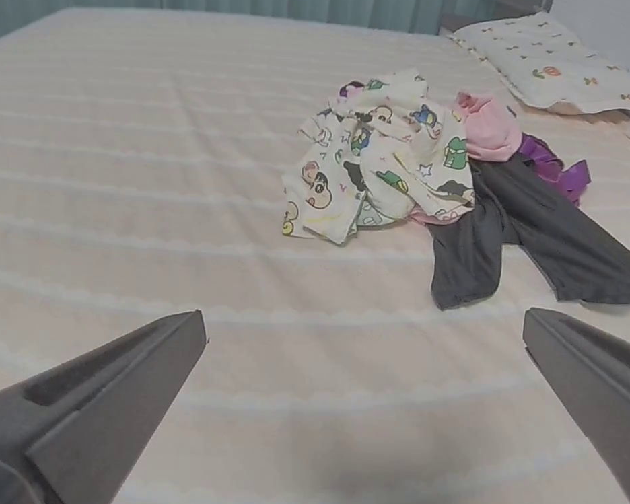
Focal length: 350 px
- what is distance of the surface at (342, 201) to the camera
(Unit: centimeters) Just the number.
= 38.7
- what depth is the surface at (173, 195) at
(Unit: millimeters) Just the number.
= 423
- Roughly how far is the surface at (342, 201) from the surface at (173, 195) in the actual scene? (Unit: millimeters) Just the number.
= 210
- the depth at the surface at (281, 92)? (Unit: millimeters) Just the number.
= 636
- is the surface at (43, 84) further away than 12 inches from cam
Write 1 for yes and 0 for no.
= 1
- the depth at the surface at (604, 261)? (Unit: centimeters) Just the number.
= 34.3
